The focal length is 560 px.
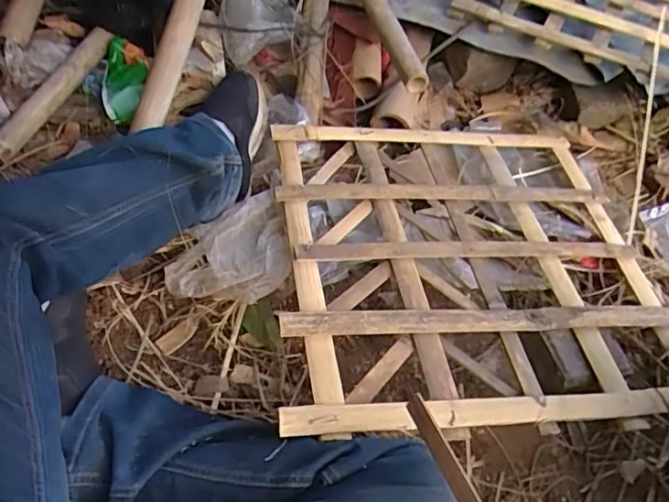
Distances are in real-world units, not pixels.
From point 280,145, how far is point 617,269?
552mm

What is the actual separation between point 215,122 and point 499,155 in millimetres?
505

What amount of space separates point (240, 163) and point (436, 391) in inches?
16.78

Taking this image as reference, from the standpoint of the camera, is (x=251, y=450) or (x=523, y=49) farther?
(x=523, y=49)

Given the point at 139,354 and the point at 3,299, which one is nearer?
the point at 3,299

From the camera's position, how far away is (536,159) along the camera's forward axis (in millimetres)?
1052

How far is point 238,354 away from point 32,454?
28.2 cm

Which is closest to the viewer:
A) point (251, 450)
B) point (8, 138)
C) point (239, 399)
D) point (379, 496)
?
point (379, 496)

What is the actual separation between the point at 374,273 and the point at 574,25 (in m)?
0.75

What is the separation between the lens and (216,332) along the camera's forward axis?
70.5cm

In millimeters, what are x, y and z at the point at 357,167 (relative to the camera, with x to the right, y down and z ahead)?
(37, -137, 919)

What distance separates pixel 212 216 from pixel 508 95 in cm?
74.4

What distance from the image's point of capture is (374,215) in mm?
835

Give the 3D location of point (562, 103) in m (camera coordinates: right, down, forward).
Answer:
(0.474, -0.306, 1.192)

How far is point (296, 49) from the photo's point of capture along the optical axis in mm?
1052

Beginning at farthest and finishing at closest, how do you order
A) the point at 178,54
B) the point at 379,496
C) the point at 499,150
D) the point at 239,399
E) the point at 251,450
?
1. the point at 499,150
2. the point at 178,54
3. the point at 239,399
4. the point at 251,450
5. the point at 379,496

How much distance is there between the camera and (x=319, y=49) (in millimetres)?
1014

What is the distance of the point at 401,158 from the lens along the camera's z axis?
40.76 inches

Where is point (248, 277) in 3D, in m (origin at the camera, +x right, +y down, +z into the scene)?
(-0.114, 0.035, 0.736)

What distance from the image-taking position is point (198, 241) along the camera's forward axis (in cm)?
77.6

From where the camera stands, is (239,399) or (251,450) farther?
(239,399)

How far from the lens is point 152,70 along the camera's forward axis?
2.803 ft

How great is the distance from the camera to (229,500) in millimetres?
519
